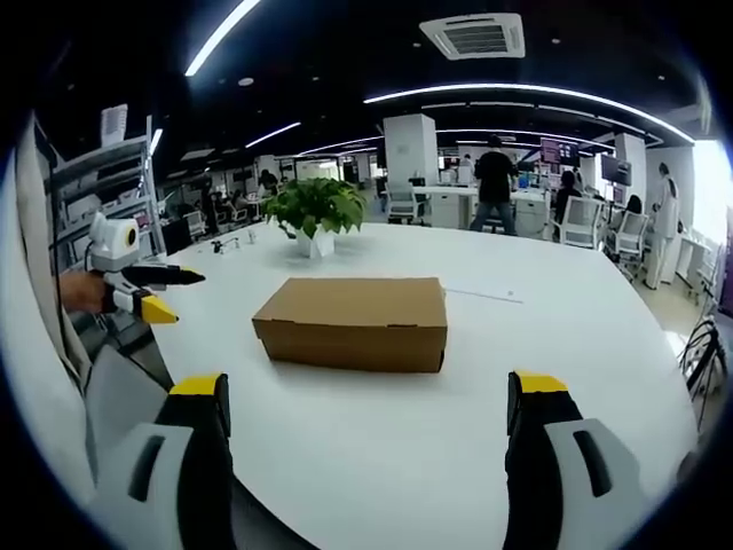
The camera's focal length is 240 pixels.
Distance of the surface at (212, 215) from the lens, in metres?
5.040 metres.

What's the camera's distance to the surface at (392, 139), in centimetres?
That's 524.8 centimetres.

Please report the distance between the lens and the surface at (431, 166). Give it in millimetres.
Around 5310 millimetres.

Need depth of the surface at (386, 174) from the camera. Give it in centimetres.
Close to 555.1 centimetres.

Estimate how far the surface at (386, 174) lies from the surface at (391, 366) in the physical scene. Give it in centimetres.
My estimate is 578.7 centimetres.

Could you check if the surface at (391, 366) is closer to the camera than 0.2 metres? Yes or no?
No.

